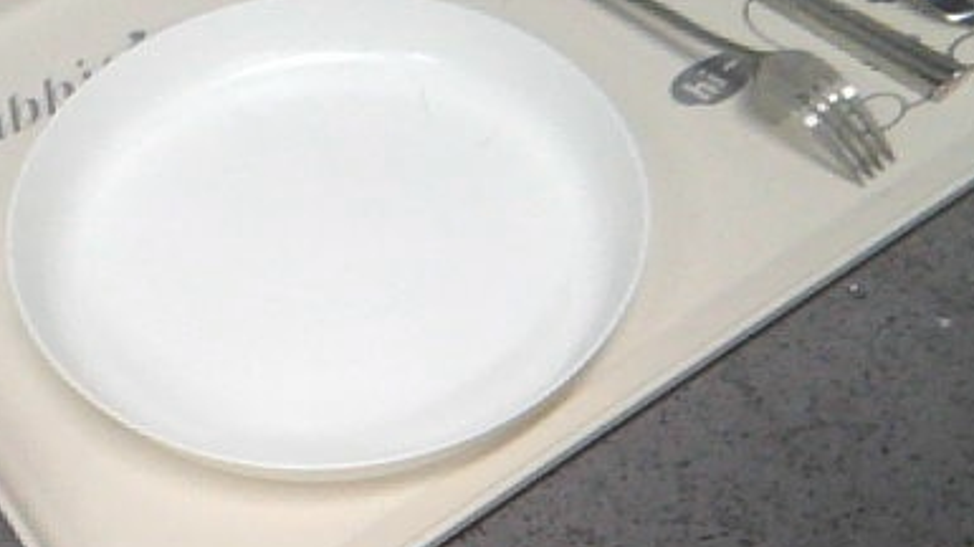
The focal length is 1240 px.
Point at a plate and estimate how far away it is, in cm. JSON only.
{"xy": [330, 234], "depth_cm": 37.1}
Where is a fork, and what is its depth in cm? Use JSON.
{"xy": [800, 94], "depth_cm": 38.8}
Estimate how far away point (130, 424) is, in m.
0.326
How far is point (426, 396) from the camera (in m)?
0.336
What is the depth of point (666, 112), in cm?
39.0
